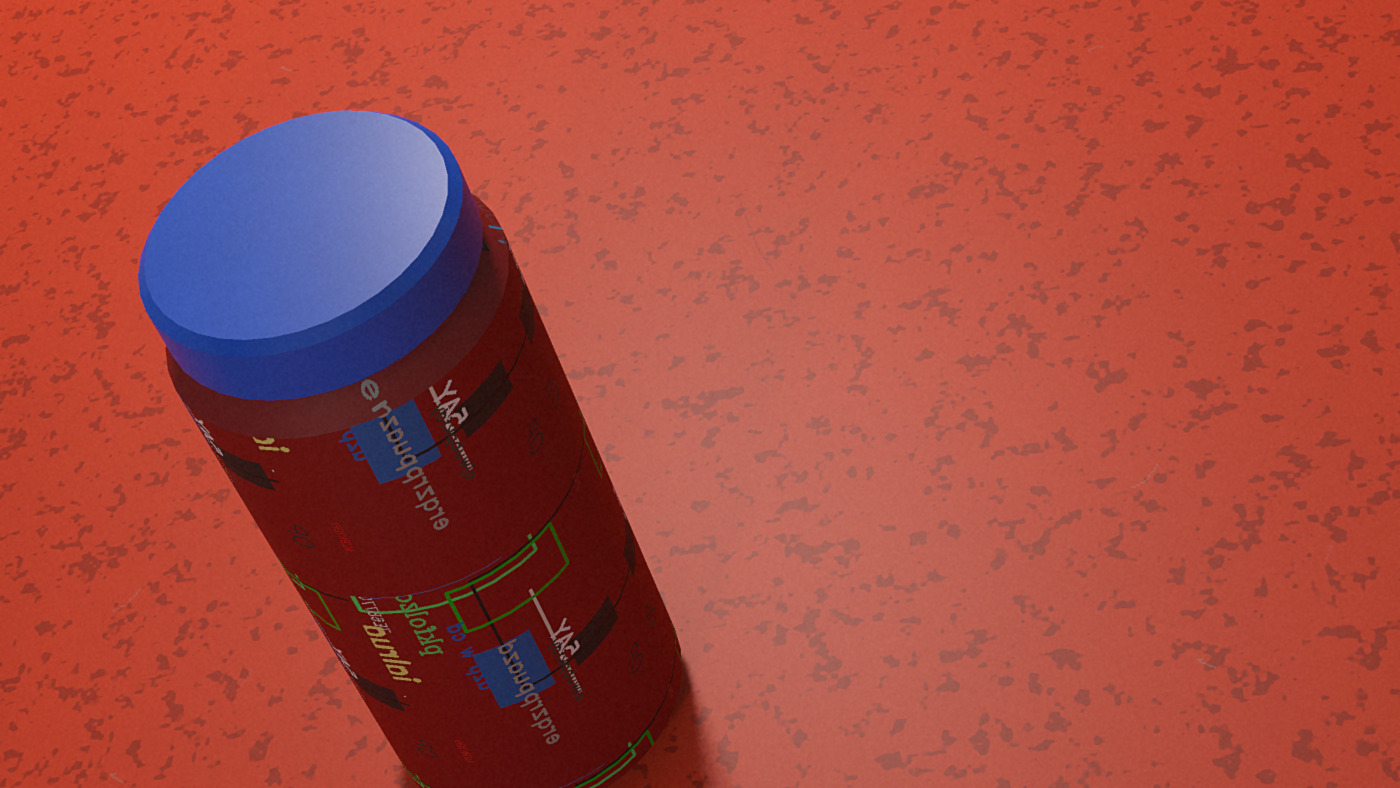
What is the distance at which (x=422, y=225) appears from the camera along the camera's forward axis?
41.5 cm

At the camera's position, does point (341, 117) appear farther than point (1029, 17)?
No

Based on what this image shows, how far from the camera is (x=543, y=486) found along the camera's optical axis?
0.450 metres

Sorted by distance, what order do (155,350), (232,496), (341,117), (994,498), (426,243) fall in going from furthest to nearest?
(155,350)
(232,496)
(994,498)
(341,117)
(426,243)

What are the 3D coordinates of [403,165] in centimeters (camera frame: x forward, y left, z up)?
(42.7, 5.1, 3.9)

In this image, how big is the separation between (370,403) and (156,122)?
0.312m

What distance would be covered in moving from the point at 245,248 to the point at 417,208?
0.101ft

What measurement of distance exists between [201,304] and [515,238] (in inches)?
8.66

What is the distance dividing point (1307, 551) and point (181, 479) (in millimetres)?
269

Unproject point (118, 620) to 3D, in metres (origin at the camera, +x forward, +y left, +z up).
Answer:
(0.577, 0.136, -0.053)

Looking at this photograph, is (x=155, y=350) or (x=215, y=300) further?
(x=155, y=350)

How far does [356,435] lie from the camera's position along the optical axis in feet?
1.371

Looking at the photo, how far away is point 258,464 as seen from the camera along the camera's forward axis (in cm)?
42.8

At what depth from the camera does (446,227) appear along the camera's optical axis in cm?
41.5

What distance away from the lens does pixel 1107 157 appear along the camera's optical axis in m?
0.597

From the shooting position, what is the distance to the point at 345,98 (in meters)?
0.688

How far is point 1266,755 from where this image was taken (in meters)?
0.478
